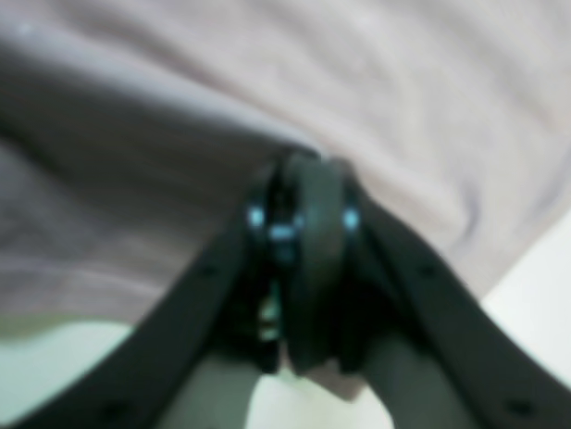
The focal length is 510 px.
Roughly how far is the spot at (354, 7) from the spot at (433, 78) in the actual scene?
Answer: Approximately 3.7 cm.
Is the camera more than 14 cm away from the spot at (339, 244)? Yes or no?
Answer: no
What depth would a depth sensor at the camera report for the spot at (562, 101)?
Answer: Maybe 19.1 cm.
